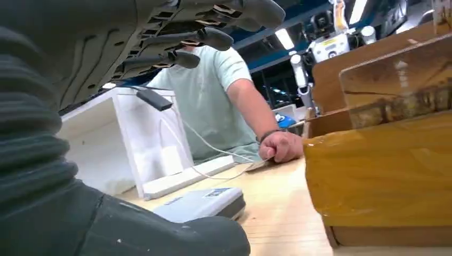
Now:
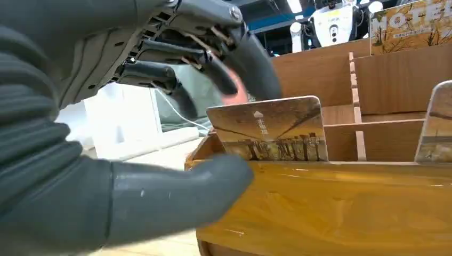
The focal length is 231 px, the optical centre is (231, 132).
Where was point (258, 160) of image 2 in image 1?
[388, 122]
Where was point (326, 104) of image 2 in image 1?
hidden
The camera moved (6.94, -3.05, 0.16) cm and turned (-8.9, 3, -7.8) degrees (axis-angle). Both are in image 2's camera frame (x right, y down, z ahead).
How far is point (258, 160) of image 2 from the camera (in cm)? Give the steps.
Same point in image 1: (388, 122)
Lens distortion: small
Corrected for the turn = (388, 122) rotated by (8.9, -3, 7.8) degrees = (375, 107)
Parallax in x = 375 - 258 = 117 px
Pixels from centre = 375 - 231 = 144 px
Depth = (focal length * move right - pixels from centre * move ahead) / parallax = (231 * 6.94 - 144 * 0.16) / 117 = (1603.14 - 23.04) / 117 = 1580.1 / 117 = 13.5 cm
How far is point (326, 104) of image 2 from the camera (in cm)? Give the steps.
Same point in image 1: hidden, so can't triangulate
Depth by eye ≈ 26.8 cm
